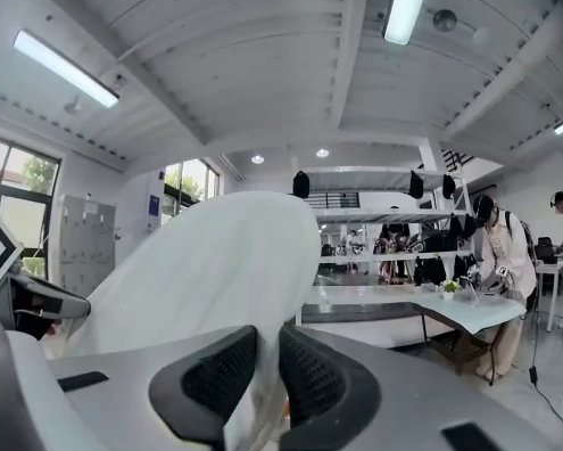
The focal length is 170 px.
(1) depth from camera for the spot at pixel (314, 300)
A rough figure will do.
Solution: Approx. 64 in
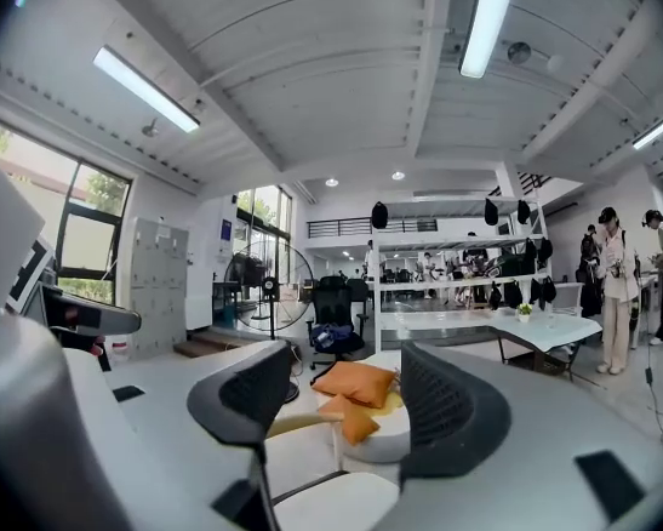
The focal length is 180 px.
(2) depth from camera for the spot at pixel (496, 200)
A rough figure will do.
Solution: Approx. 60 in
